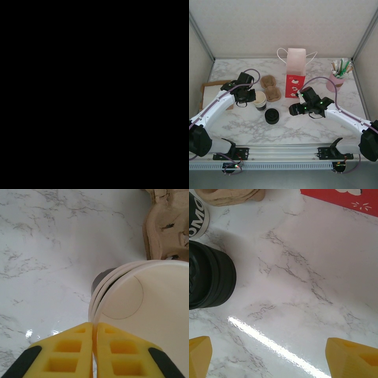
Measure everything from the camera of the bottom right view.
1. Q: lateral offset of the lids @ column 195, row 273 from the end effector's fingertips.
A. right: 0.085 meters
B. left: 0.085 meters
B. left: 0.085 meters
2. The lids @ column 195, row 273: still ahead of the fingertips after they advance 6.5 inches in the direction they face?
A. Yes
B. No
B. No
